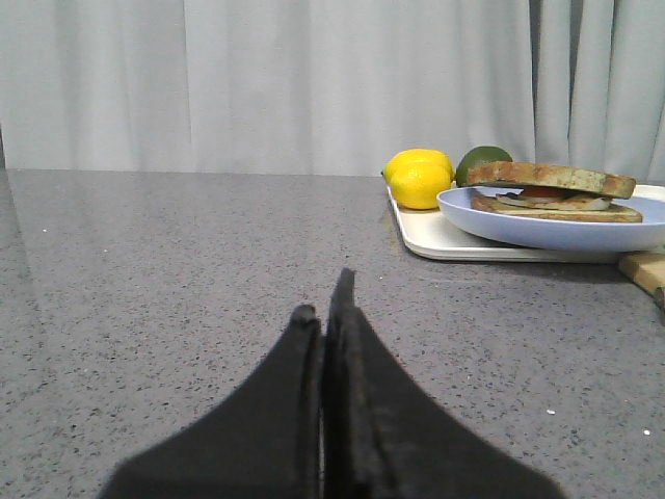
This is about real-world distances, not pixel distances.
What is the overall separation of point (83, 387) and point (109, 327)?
0.065 metres

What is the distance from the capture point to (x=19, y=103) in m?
0.762

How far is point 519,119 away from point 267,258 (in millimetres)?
484

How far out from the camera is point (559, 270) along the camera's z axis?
0.439 metres

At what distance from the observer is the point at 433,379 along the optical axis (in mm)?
284

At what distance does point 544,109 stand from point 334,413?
759 mm

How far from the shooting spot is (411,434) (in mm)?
68

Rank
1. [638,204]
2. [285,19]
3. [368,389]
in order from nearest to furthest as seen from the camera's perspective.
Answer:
1. [368,389]
2. [638,204]
3. [285,19]

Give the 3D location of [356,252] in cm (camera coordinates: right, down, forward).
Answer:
(2.2, 2.4, 47.4)

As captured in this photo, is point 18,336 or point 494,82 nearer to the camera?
point 18,336

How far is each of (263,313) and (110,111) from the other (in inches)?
21.41

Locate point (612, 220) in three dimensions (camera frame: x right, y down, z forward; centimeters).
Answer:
(25.0, -0.5, 46.1)

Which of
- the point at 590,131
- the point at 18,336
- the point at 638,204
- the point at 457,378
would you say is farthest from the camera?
the point at 590,131

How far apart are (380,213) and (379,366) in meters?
0.512

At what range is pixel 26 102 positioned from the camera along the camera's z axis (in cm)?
76.1

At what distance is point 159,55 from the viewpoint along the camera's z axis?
732 mm

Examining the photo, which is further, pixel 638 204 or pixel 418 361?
pixel 638 204

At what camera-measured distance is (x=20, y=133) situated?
0.777m

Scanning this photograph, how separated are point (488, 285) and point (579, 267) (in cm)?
9.9

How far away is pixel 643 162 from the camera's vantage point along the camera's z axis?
31.00 inches

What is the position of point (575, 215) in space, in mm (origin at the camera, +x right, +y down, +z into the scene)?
(217, -10, 460)

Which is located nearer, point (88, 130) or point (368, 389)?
point (368, 389)

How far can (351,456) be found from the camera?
0.224 ft
